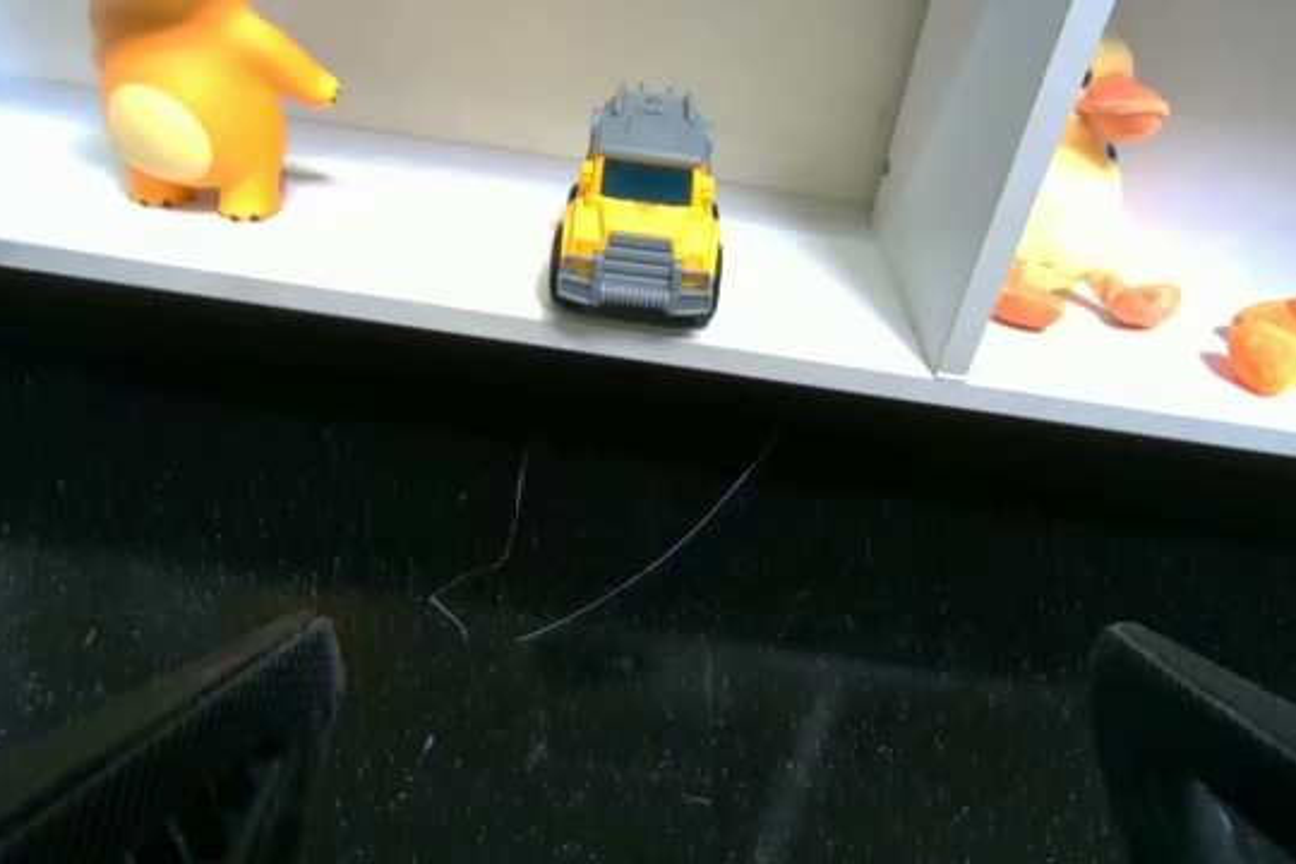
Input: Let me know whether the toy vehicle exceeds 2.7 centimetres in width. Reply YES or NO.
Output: YES.
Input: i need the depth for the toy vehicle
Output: 26.6 centimetres.
